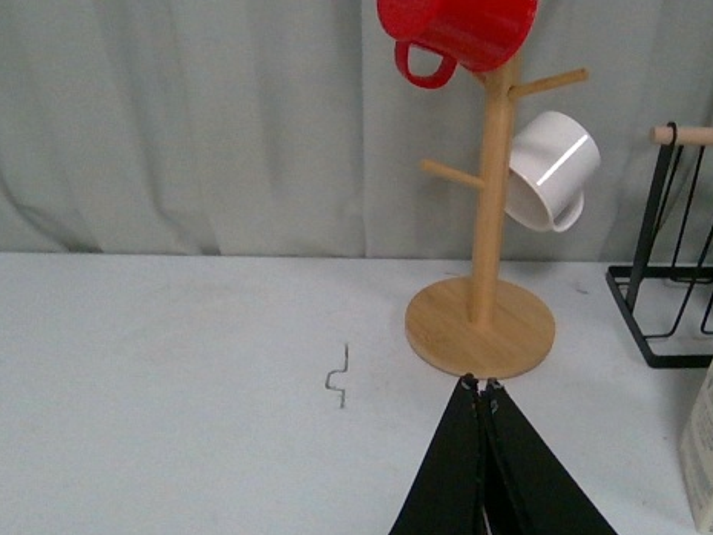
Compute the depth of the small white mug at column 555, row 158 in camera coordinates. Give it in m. Somewhere near 0.449 m.
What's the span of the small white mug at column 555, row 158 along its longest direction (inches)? Around 3.6 in long.
